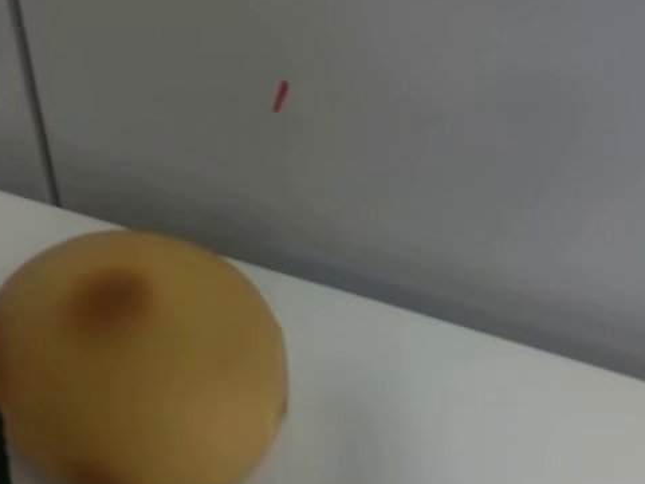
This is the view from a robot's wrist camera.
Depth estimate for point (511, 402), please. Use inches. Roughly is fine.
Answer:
Looks like 10 in.
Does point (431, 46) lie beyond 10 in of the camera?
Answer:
No
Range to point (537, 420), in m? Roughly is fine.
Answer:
Close to 0.24 m.
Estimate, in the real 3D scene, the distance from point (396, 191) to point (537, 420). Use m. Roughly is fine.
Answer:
About 0.08 m apart.
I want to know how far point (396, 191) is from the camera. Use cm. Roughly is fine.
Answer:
Close to 26 cm.
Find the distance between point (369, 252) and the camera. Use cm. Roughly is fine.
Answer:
Estimated at 29 cm.
